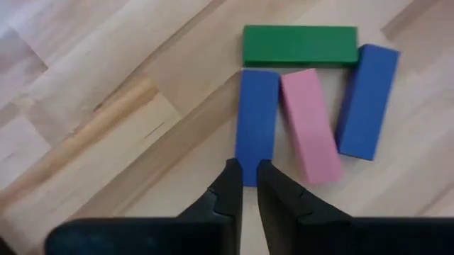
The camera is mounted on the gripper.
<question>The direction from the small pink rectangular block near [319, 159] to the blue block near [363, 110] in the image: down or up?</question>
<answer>Up</answer>
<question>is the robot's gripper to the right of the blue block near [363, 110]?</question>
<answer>No</answer>
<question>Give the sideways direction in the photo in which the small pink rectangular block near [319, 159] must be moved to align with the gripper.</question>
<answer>Left</answer>
